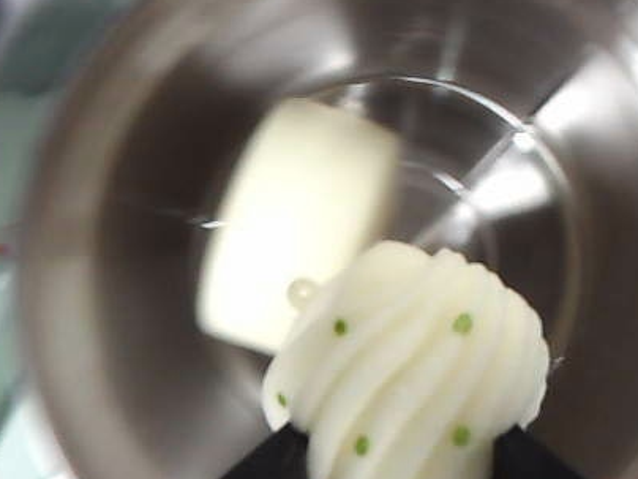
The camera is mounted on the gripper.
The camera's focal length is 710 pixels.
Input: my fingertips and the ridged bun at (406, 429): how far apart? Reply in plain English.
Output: Measured from the fingertips, the ridged bun at (406, 429) is 2.0 cm away.
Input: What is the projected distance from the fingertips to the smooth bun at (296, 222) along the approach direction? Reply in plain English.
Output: Only counting the approach direction, the smooth bun at (296, 222) is forward of the fingertip plane by 5.0 cm.
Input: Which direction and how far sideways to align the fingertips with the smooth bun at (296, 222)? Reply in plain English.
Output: The lateral shift required before the jaws line up with the smooth bun at (296, 222) is 2.3 cm left.
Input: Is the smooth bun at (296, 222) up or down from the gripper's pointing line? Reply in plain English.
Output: For pointing at the smooth bun at (296, 222), the required vertical shift in the gripper's own frame is up.
